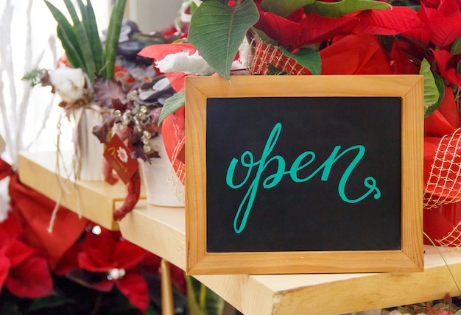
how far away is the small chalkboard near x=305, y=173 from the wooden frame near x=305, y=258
About 89 millimetres.

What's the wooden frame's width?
roughly 246 millimetres

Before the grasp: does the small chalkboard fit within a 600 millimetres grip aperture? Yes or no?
yes

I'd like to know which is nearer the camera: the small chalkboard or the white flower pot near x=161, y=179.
The small chalkboard, by the look of it.

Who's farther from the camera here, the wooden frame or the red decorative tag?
That's the red decorative tag.

